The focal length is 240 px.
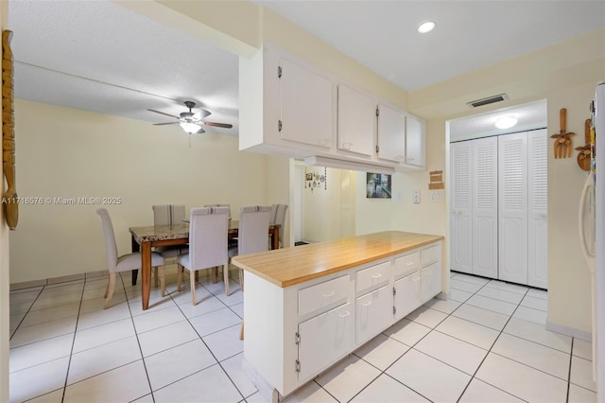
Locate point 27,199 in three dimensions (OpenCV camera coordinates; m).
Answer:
(-3.61, -0.03, 3.18)

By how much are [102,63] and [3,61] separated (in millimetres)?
1527

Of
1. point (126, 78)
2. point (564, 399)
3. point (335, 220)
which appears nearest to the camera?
point (564, 399)

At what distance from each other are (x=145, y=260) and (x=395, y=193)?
3013 millimetres

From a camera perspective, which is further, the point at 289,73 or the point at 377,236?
the point at 377,236

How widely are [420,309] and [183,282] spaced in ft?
9.92

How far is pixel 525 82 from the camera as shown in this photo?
1.98 metres

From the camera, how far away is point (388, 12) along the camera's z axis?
1527mm

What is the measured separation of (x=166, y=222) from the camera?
3768mm

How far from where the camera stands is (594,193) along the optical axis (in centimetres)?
132

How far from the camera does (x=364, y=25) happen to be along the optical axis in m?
1.64

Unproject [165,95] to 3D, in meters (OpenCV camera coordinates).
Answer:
(-1.66, -1.29, 2.94)

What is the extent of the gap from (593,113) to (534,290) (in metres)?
2.60

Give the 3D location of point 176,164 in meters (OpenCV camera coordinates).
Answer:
(-2.24, -0.66, 4.29)

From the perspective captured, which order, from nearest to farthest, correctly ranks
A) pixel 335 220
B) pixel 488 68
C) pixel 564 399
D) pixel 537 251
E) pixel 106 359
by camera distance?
1. pixel 564 399
2. pixel 106 359
3. pixel 488 68
4. pixel 537 251
5. pixel 335 220

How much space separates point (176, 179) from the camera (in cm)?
429

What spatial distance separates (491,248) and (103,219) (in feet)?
15.9

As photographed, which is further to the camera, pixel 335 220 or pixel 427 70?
pixel 335 220

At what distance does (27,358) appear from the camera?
5.70 feet

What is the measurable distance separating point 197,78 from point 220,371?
8.76ft

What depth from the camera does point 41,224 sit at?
3275 millimetres

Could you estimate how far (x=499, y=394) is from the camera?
1409 millimetres

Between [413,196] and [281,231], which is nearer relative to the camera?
[413,196]
